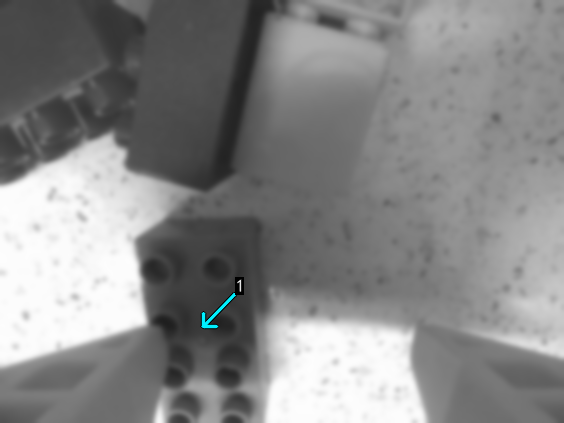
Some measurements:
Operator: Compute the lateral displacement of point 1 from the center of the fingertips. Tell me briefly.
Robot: Looks like 2.5 cm left.
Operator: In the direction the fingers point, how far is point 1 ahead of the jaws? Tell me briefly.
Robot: Roughly 0.7 cm ahead of the tips.
